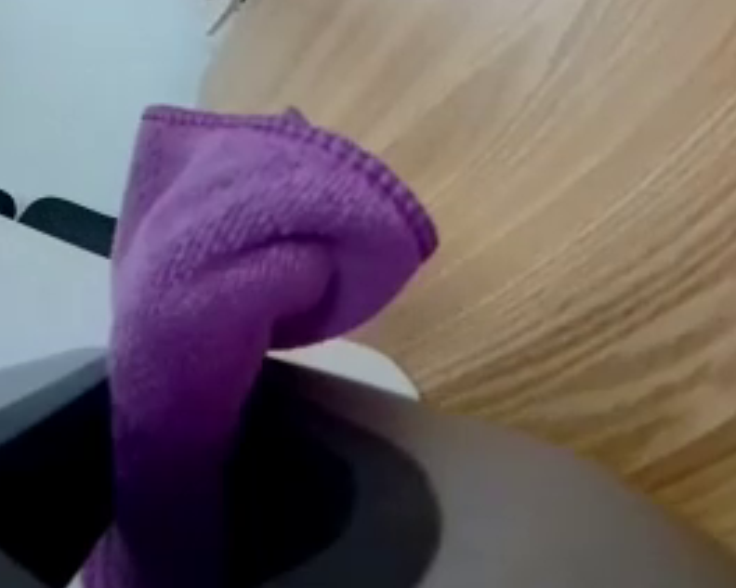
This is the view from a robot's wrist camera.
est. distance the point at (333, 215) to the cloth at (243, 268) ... 2 centimetres.
